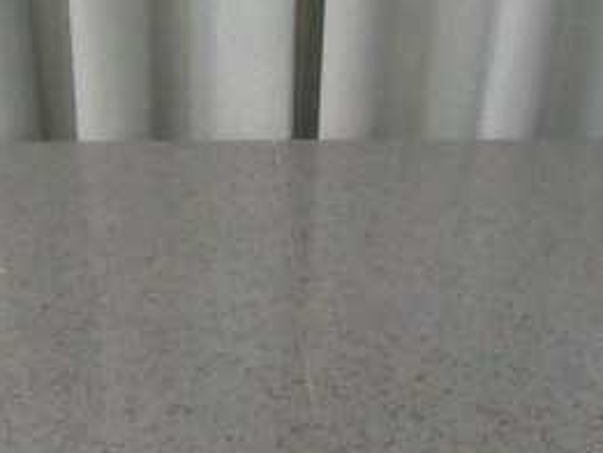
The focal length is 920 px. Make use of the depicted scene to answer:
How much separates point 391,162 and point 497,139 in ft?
0.308

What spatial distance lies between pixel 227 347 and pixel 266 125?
0.304 m

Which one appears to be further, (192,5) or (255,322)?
(192,5)

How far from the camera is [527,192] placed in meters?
0.609

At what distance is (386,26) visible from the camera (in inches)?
26.62

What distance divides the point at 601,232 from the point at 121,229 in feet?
0.920

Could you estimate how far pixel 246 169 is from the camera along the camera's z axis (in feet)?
2.045

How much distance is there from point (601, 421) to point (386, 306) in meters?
0.119

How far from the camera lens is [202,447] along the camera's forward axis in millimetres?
358

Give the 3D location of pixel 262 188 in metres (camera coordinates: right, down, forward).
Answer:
(-0.026, -0.024, 0.597)

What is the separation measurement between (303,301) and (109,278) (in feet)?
0.337

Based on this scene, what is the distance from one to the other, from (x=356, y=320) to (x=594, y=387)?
0.111m

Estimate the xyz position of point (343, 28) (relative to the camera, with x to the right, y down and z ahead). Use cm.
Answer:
(2.7, -13.7, 66.8)

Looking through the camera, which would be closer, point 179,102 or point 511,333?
point 511,333

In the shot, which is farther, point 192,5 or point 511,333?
point 192,5

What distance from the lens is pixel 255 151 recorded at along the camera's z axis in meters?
0.654

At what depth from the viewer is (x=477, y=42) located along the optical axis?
2.282ft

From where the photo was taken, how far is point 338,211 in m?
0.569

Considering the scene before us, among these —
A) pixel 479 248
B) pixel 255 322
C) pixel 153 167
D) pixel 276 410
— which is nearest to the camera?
pixel 276 410

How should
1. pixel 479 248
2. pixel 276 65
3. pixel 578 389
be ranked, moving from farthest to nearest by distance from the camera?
pixel 276 65
pixel 479 248
pixel 578 389

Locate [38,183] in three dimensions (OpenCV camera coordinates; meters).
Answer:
(-0.171, -0.028, 0.588)

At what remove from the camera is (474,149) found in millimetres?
678

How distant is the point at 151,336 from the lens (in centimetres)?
43.0
